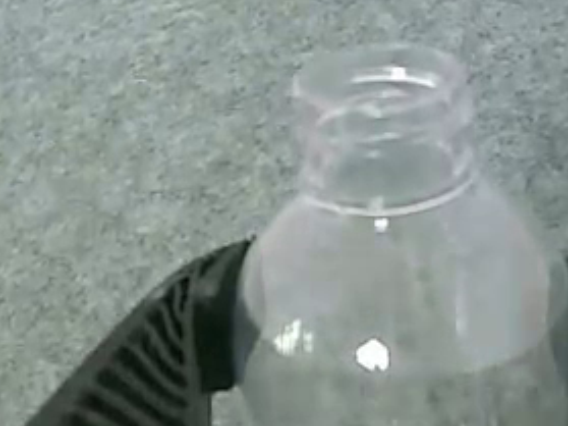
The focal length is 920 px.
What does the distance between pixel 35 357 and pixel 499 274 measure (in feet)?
0.739

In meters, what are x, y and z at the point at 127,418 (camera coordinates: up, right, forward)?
(-0.021, -0.016, 0.103)

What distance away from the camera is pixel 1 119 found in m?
0.365

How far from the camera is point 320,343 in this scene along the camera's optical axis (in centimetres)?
11.5

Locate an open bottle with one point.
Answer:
(381, 162)

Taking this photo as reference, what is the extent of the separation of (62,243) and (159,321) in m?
0.219

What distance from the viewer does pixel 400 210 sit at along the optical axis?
0.114 meters

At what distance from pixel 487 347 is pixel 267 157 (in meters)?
0.206

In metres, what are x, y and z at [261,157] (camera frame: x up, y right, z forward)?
(0.019, -0.008, 0.314)

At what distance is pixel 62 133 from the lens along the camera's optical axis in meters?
0.353

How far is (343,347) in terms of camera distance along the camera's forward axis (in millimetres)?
114

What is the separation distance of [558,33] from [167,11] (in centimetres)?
15.4

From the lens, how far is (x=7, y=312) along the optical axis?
32.5cm

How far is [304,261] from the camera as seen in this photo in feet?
0.390

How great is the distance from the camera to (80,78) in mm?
362
